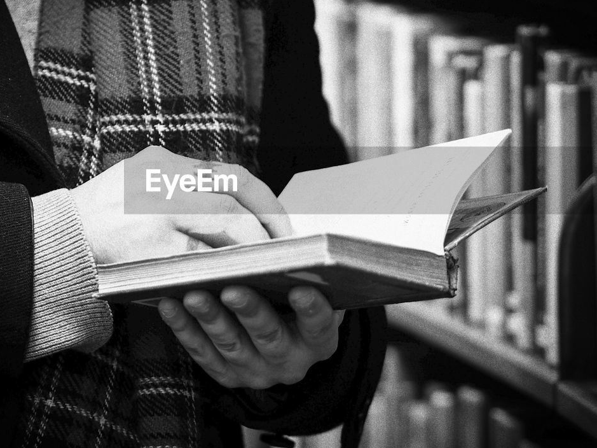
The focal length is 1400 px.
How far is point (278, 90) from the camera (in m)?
0.978
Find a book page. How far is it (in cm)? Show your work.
Pixel: (390, 193)
Edge pixels: (289, 216), (510, 131)
Size in pixels = √((510 - 289)² + (216 - 131)²) = 237 px
Actual size ≈ 13.4 cm
Distance = focal length · actual size / size in pixels = 1400 · 13.4 / 237 = 79.2 cm
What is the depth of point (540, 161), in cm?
119.4
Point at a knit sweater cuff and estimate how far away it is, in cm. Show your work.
Pixel: (65, 282)
Edge pixels: (54, 191), (71, 347)
Size in pixels = √((71 - 54)² + (347 - 191)²) = 157 px
Actual size ≈ 9.0 cm
Distance = focal length · actual size / size in pixels = 1400 · 9.0 / 157 = 80.3 cm
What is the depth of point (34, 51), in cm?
90.1
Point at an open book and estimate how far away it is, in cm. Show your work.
Pixel: (348, 234)
Edge pixels: (100, 296), (543, 188)
Size in pixels = √((543 - 100)² + (296 - 188)²) = 456 px
Actual size ≈ 24.4 cm
Distance = focal length · actual size / size in pixels = 1400 · 24.4 / 456 = 74.9 cm
